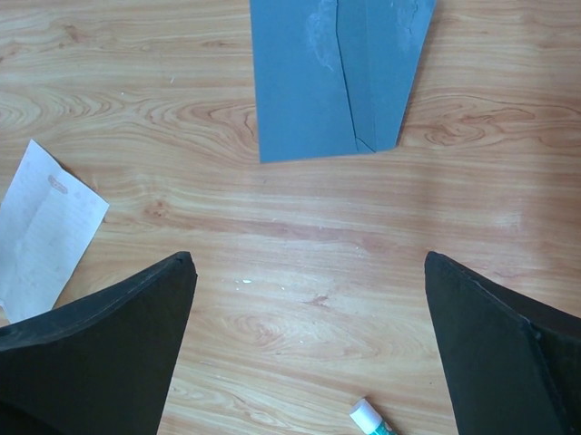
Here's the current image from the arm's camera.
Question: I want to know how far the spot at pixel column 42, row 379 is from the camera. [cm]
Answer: Approximately 6.8 centimeters.

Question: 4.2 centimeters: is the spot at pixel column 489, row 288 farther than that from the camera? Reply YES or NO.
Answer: YES.

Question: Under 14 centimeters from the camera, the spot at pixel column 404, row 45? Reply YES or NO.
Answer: NO.

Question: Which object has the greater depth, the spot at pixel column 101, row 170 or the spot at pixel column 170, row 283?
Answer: The spot at pixel column 101, row 170.

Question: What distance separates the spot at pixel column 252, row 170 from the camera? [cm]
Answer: Approximately 37.9 centimeters.

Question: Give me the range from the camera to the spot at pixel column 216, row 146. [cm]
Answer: Approximately 39.1 centimeters.

